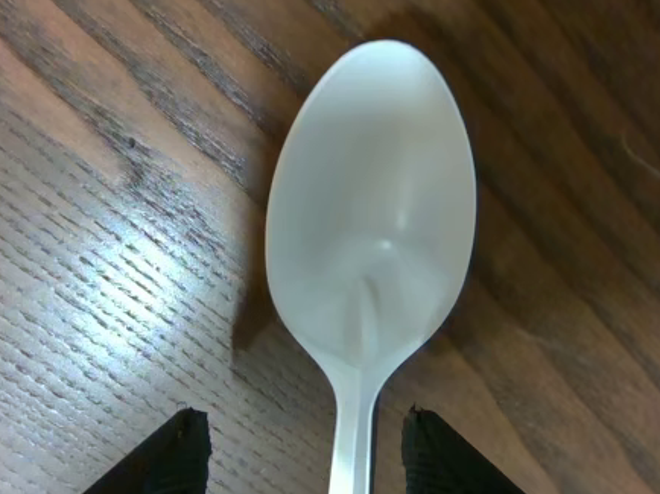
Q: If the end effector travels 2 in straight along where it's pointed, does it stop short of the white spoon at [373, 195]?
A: no
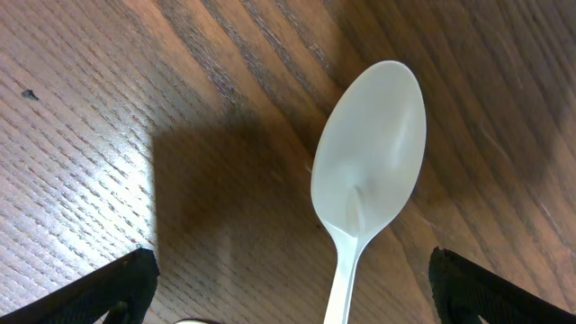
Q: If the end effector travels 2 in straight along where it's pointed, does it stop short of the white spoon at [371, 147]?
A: no
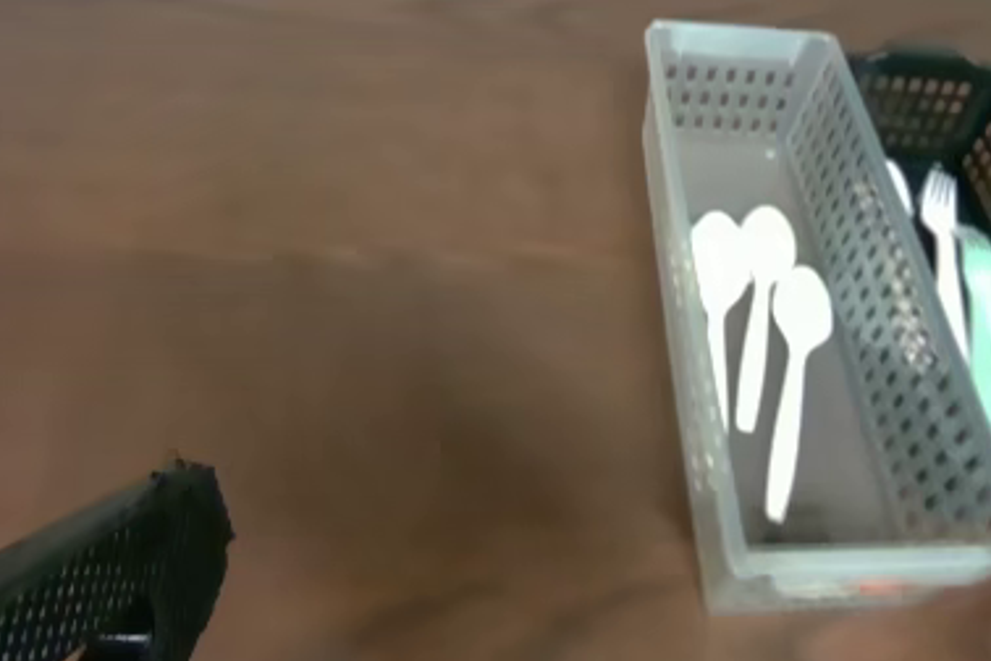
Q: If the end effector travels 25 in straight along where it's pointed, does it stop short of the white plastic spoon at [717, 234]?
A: no
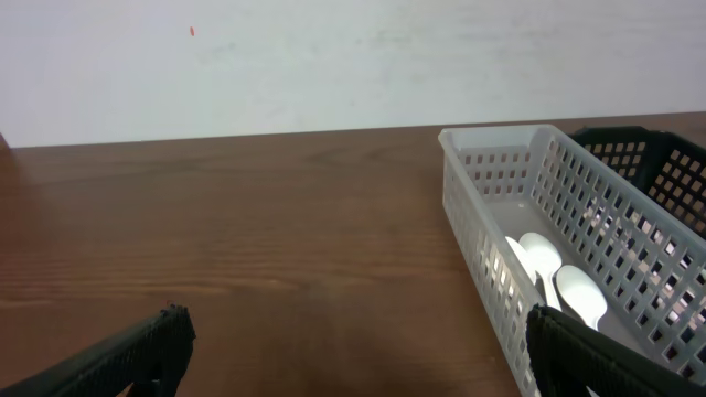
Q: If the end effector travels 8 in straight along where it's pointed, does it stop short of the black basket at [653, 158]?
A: yes
